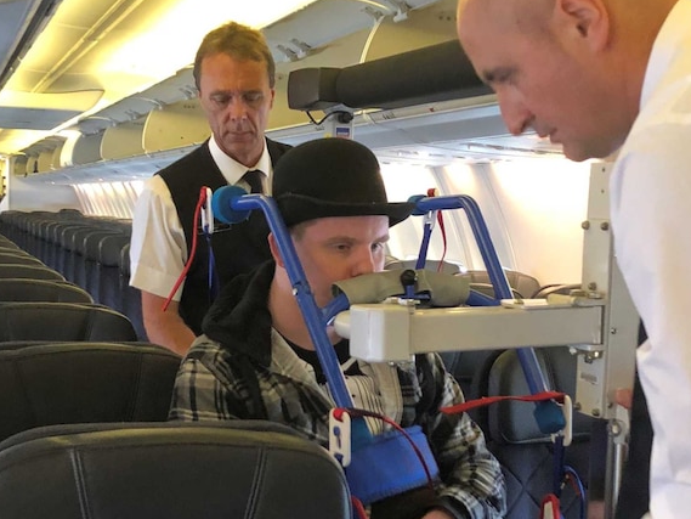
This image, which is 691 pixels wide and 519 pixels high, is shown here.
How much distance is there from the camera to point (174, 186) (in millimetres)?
2786

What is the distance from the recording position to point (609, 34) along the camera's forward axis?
105 centimetres

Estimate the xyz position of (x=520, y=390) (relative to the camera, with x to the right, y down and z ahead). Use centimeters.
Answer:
(59, 44, 298)

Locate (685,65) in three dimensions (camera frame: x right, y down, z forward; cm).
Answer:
(37, -21, 94)

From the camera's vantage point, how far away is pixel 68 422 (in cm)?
231

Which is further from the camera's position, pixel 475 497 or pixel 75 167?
pixel 75 167

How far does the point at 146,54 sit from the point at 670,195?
903cm

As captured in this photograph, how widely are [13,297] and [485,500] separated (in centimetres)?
289

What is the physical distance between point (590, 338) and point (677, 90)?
1.84 ft

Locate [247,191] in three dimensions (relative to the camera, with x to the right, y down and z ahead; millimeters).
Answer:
(-220, -152, 1973)

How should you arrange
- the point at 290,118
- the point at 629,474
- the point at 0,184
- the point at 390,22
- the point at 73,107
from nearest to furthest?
1. the point at 629,474
2. the point at 390,22
3. the point at 290,118
4. the point at 73,107
5. the point at 0,184

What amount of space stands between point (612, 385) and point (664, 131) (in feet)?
2.06

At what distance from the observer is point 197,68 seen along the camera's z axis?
9.06 feet

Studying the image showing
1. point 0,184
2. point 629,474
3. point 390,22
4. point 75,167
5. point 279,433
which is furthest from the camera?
point 0,184

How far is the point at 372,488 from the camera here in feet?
6.04

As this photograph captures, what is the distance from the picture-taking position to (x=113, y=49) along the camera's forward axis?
360 inches

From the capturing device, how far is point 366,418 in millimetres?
1831

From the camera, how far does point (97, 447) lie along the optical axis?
1381 mm

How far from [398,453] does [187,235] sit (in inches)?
46.5

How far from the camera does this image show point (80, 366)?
2.34m

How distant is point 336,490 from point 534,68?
762mm

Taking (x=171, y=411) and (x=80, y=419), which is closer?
(x=171, y=411)
